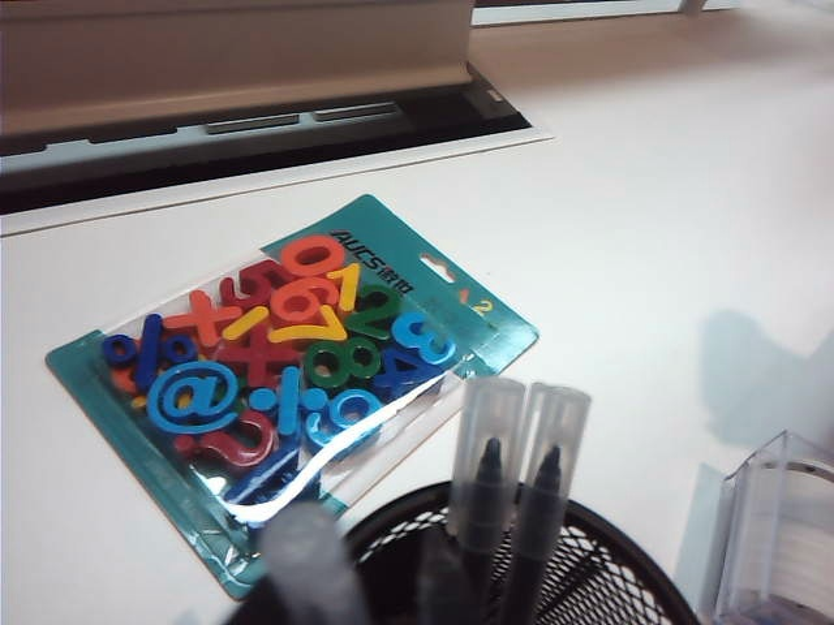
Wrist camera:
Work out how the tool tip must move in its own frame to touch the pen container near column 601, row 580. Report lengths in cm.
right 4.9 / down 4.2 / forward 2.7
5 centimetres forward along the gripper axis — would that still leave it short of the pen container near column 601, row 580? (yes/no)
No
